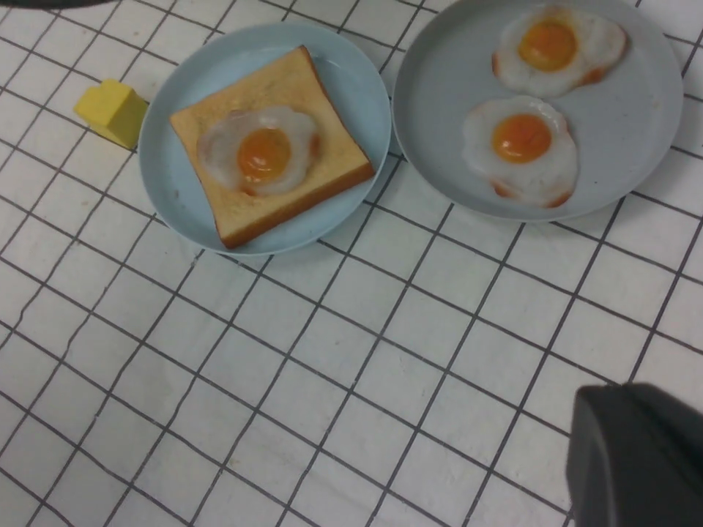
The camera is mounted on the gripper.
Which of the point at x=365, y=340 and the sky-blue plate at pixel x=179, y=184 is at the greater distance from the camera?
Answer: sky-blue plate at pixel x=179, y=184
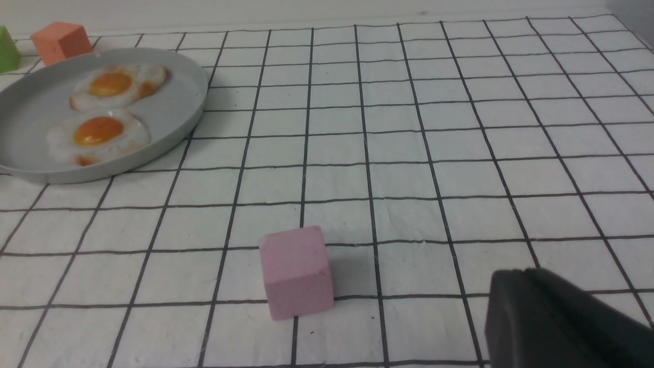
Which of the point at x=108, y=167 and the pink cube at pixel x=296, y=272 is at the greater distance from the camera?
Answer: point at x=108, y=167
